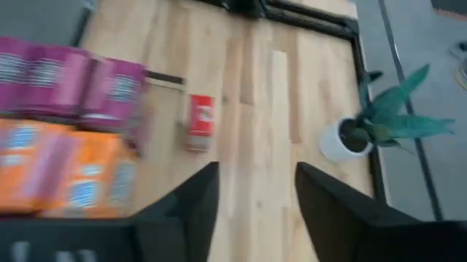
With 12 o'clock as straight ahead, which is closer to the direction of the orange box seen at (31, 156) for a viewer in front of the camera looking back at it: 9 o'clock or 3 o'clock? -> 3 o'clock
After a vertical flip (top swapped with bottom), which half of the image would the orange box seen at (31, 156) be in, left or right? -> Left
